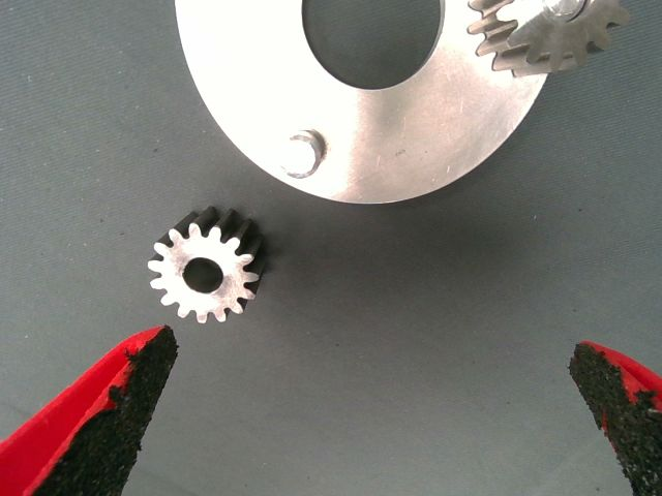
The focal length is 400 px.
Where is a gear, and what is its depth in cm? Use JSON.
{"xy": [205, 278], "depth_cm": 15.1}
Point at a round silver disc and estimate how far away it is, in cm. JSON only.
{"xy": [398, 142], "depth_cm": 14.9}
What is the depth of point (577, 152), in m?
0.159
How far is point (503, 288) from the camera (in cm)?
17.9
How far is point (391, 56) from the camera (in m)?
0.144
